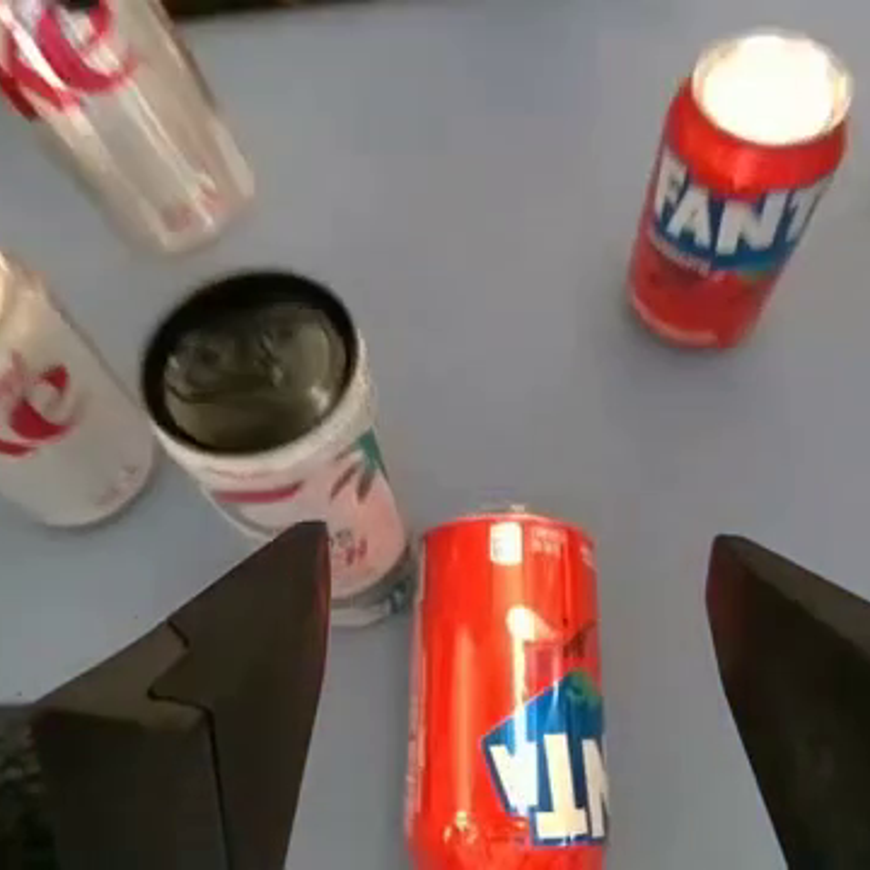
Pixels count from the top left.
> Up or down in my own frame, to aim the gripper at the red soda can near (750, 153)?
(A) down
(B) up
(B)
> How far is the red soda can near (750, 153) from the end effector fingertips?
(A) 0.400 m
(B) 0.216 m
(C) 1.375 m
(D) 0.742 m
(B)
